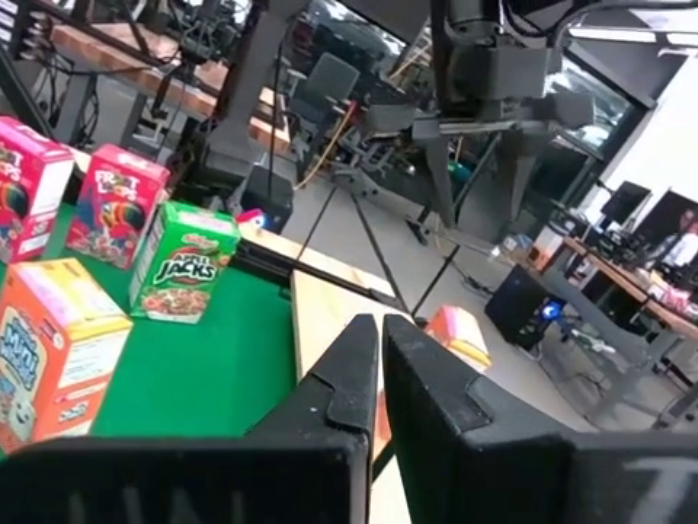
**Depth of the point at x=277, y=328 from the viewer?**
It's 59.8 cm away.

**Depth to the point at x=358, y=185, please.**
About 497.1 cm.

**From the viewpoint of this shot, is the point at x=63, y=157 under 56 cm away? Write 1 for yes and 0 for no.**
1

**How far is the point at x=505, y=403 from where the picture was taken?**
Somewhere near 6.6 cm.

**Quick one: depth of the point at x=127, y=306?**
Around 49.0 cm.

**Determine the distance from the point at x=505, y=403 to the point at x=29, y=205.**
The distance is about 48.7 cm.

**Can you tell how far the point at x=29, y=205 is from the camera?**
Approximately 43.1 cm.

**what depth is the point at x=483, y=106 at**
Roughly 36.2 cm from the viewpoint.

